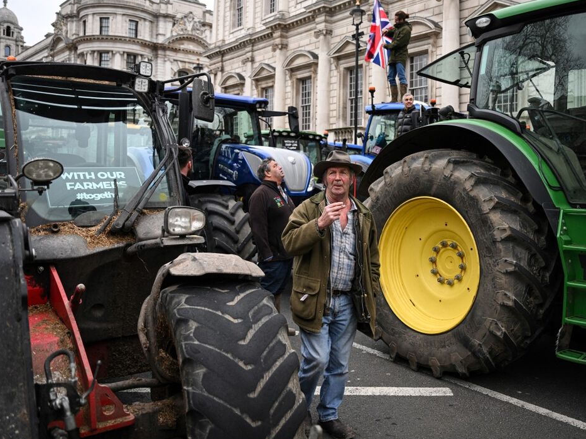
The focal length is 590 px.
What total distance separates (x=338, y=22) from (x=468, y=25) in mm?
23243

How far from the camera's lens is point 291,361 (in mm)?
2623

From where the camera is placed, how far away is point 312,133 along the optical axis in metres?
17.8

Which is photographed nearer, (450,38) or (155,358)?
(155,358)

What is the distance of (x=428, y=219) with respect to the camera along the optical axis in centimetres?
551

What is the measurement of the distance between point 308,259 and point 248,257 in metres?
2.90

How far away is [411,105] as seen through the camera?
11732 millimetres

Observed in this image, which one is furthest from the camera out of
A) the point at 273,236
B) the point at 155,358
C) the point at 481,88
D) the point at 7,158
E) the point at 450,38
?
the point at 450,38

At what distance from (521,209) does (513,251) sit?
36cm

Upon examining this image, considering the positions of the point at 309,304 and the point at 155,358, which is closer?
the point at 155,358

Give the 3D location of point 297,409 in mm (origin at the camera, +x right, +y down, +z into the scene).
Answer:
(19, 813, 2544)

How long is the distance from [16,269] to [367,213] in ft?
8.83

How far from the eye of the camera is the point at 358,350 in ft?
19.8

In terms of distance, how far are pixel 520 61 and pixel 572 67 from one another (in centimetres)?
56

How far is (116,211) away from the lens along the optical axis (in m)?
3.80

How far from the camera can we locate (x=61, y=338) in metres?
2.80

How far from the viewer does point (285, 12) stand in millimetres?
30339

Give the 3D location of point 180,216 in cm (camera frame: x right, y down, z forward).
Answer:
(-65, -2, 345)

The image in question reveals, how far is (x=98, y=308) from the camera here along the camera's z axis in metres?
3.66

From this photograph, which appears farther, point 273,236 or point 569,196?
point 273,236

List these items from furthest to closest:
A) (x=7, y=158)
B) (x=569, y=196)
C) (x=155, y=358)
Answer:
(x=569, y=196), (x=7, y=158), (x=155, y=358)

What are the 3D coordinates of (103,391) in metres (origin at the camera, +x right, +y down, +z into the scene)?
(-0.81, 0.74, 2.54)

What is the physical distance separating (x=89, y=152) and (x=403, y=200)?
285 cm
